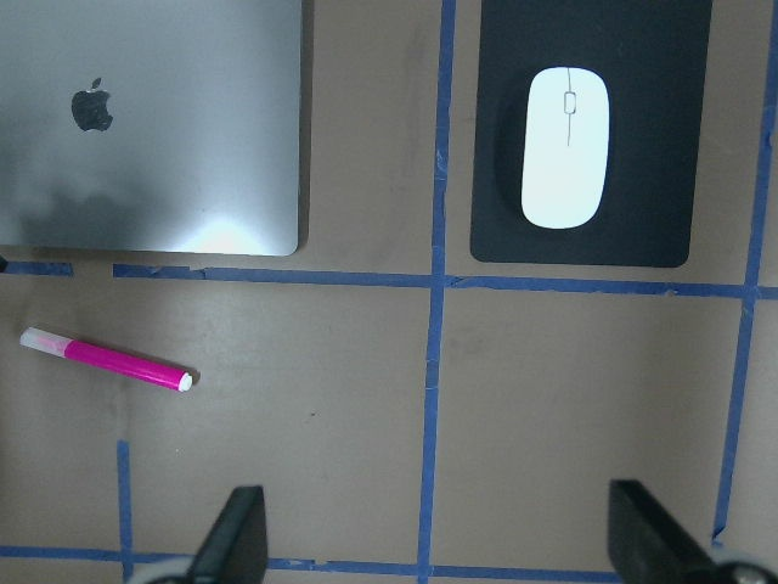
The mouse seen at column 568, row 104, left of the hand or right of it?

right

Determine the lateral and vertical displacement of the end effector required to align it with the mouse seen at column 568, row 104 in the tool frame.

0.111 metres right / 0.168 metres up

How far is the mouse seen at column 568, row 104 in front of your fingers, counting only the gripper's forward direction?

approx. 0.249 metres

